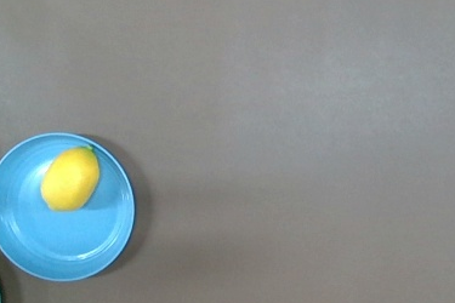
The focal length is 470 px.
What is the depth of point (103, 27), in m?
0.631
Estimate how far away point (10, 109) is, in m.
0.641
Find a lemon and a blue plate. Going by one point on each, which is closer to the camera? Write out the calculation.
Lemon: at (69, 178), depth ≈ 57.8 cm
Blue plate: at (86, 238), depth ≈ 63.7 cm
Compare the depths: 57.8 < 63.7
Closer: lemon
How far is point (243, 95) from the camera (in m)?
0.632
